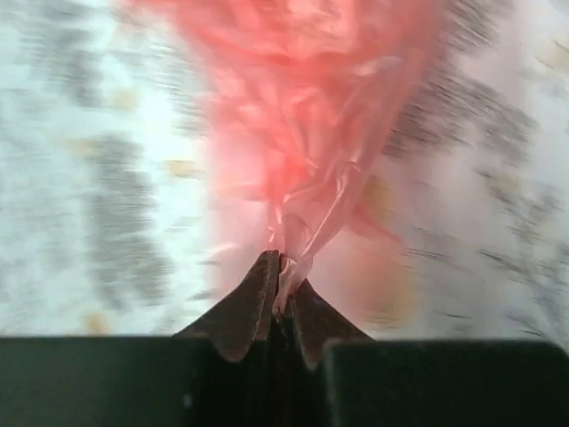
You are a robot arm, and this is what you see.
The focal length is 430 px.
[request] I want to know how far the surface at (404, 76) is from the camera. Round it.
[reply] 17 cm
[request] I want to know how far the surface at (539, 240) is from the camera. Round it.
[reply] 16 cm
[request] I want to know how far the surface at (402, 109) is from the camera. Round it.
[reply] 17 cm
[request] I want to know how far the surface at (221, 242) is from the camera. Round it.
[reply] 24 cm
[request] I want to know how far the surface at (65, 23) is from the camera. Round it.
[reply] 28 cm
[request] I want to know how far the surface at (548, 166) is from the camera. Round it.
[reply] 15 cm
